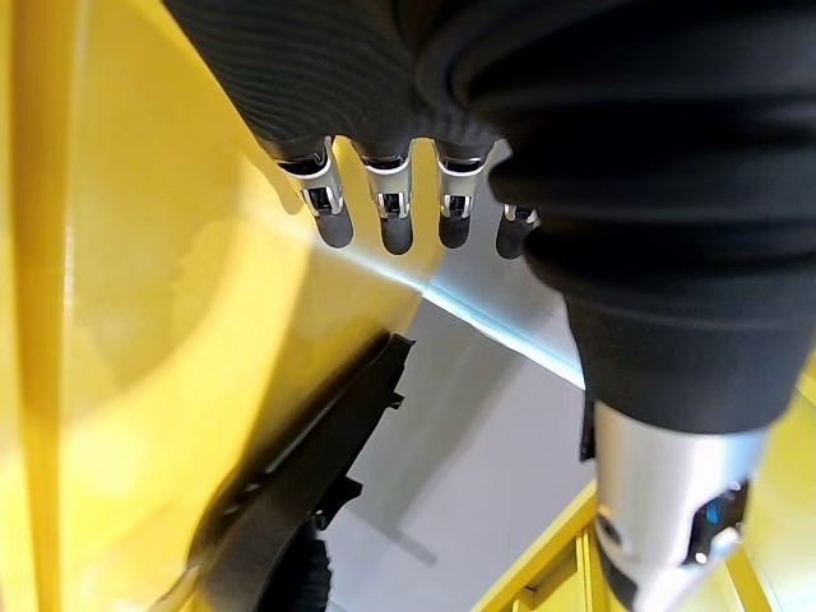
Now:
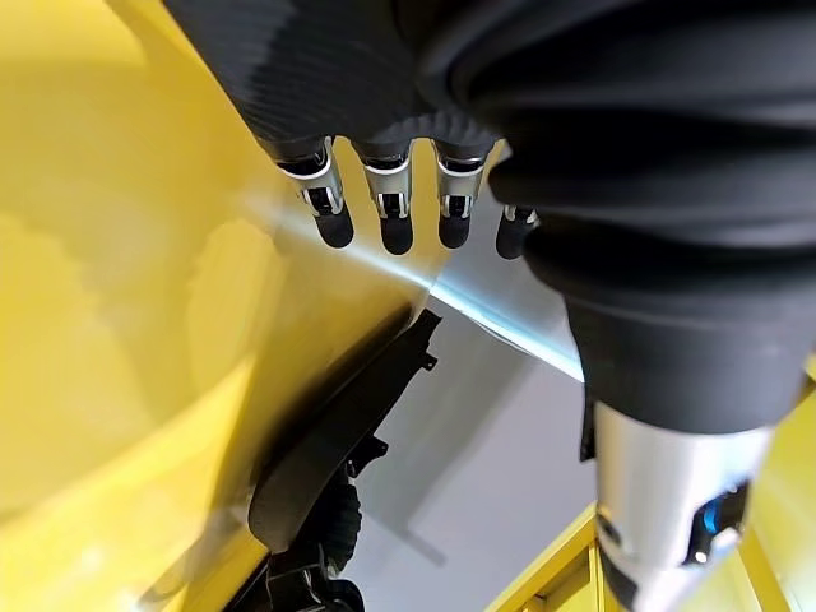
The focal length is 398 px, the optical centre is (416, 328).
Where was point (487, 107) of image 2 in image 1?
on the gripper
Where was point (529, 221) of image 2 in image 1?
on the gripper
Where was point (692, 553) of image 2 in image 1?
on the gripper
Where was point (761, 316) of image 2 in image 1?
on the gripper
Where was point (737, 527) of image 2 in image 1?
on the gripper
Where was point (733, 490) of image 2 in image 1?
on the gripper
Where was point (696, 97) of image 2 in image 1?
on the gripper
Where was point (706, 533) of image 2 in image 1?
on the gripper
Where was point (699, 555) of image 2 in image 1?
on the gripper
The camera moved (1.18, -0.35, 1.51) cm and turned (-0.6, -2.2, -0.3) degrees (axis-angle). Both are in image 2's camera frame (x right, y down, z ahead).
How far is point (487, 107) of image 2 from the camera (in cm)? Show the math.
Match in image 1: it moves with the camera, so can't triangulate
Estimated depth ≈ 5.8 cm
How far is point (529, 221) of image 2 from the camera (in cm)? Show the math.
Match in image 1: it moves with the camera, so can't triangulate
Estimated depth ≈ 16.1 cm
